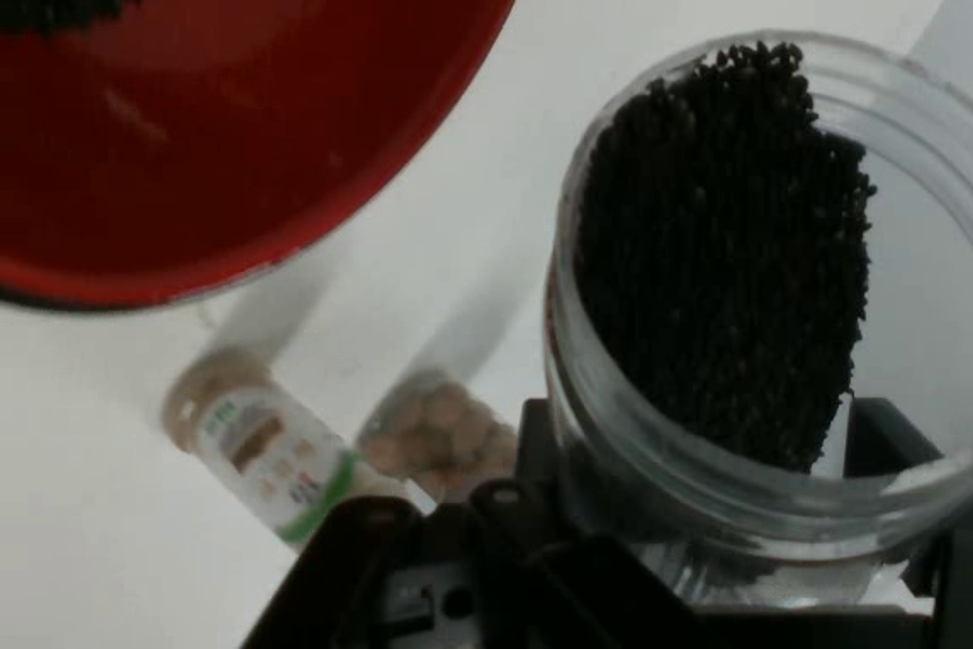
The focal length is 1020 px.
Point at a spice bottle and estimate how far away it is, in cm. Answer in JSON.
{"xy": [284, 462], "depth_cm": 31.2}
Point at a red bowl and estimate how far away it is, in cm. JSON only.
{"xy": [191, 138], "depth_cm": 22.6}
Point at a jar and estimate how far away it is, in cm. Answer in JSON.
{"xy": [681, 500], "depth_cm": 13.6}
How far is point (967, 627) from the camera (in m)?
0.107
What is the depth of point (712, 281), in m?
0.156
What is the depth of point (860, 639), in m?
0.113
